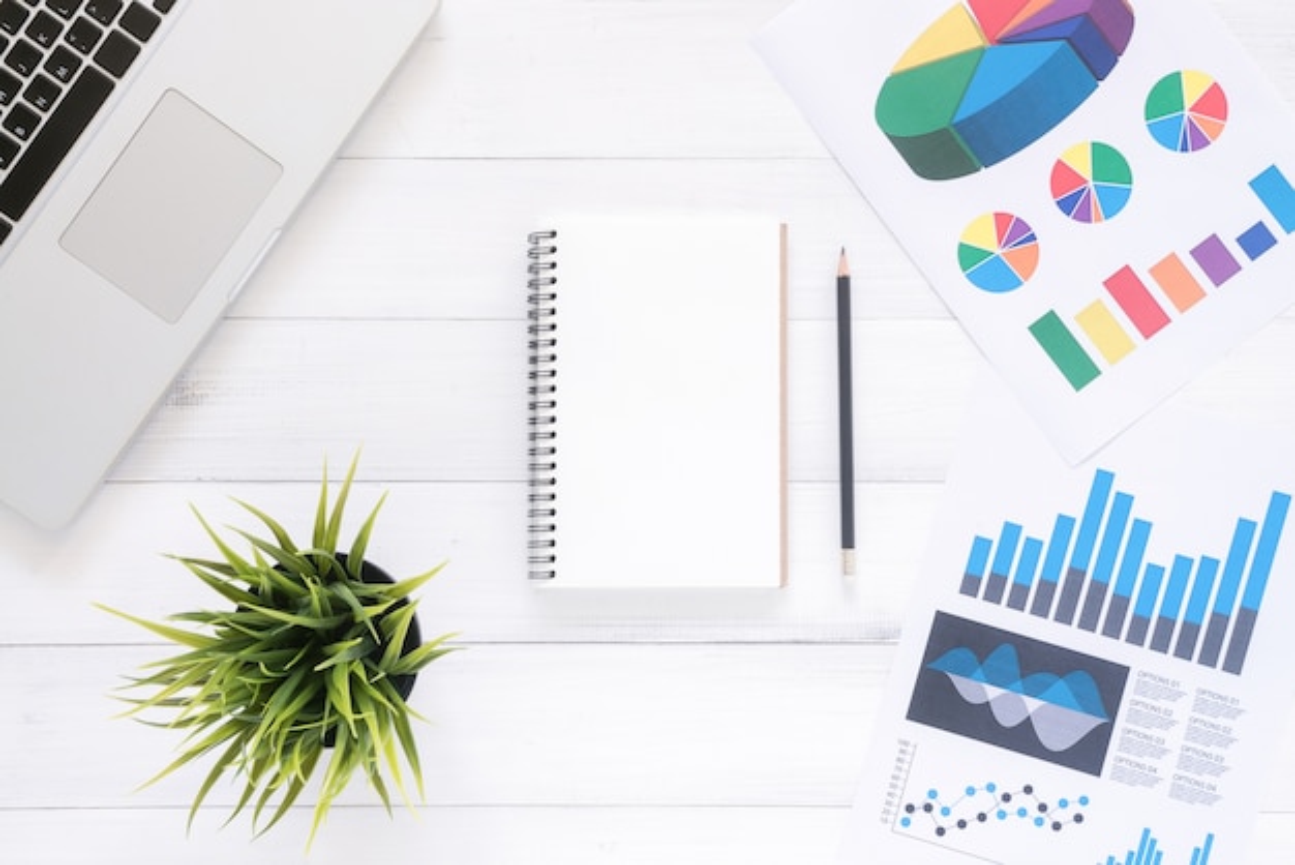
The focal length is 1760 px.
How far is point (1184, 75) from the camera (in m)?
1.00
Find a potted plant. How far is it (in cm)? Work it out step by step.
Pixel: (294, 669)
Edge pixels: (253, 826), (356, 458)
Span in the image = sqrt((356 - 253)^2 + (826 - 458)^2) = 382 px
True span ≈ 19.7 cm
Distance from the camera = focal length * true span / span in the image = 1760 * 19.7 / 382 = 90.8 cm
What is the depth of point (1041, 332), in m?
1.01
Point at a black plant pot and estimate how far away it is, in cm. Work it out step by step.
Pixel: (410, 636)
Edge pixels: (332, 746), (389, 574)
Span in the image = sqrt((389 - 332)^2 + (746 - 574)^2) = 181 px
True span ≈ 9.9 cm
Distance from the camera = focal length * true span / span in the image = 1760 * 9.9 / 181 = 96.3 cm
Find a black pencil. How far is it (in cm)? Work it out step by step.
Pixel: (845, 414)
Edge pixels: (840, 253), (849, 572)
Span in the image = sqrt((849 - 840)^2 + (572 - 253)^2) = 319 px
True span ≈ 18.2 cm
Distance from the camera = focal length * true span / span in the image = 1760 * 18.2 / 319 = 100.4 cm
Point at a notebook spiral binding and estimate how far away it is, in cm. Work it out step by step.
Pixel: (543, 406)
Edge pixels: (543, 232), (543, 576)
Span in the image = 576 - 232 = 344 px
True span ≈ 19.5 cm
Distance from the camera = focal length * true span / span in the image = 1760 * 19.5 / 344 = 99.8 cm
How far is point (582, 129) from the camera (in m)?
1.01
